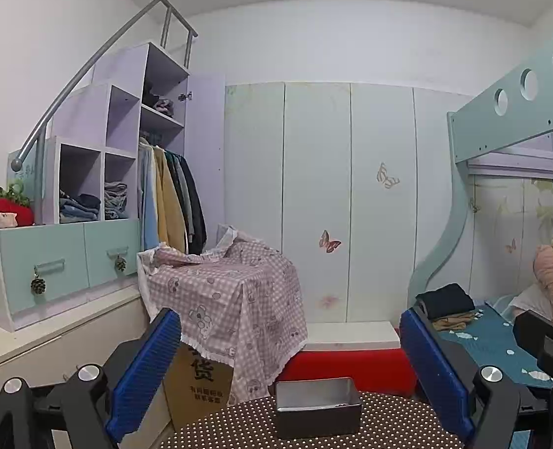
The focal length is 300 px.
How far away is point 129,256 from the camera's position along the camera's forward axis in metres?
1.223

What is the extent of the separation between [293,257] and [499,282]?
137.8cm

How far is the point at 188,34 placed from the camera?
186.1 cm

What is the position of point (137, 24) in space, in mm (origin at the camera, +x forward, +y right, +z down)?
(1672, -1012, -1425)

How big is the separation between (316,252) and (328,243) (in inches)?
3.44

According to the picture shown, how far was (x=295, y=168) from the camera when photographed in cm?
179.0

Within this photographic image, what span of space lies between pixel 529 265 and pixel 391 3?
6.831ft

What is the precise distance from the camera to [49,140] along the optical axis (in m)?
0.815

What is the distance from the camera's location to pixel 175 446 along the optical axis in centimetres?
39.6

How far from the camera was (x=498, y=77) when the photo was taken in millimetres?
1541

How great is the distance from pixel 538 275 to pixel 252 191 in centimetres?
175.0

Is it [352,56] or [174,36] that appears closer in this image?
[352,56]

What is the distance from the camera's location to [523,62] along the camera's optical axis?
0.744 metres

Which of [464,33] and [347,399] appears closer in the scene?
[347,399]

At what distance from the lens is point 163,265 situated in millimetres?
1247

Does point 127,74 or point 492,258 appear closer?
point 127,74

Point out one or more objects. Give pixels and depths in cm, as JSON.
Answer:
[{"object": "cardboard carton", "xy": [198, 387], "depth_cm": 115.9}, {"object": "red block", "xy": [346, 370], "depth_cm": 142.8}, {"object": "pink checked cloth", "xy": [237, 298], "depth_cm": 106.9}, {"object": "dark grey box", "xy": [317, 407], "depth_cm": 42.9}]

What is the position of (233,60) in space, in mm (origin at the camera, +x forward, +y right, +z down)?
(1853, -305, -1110)
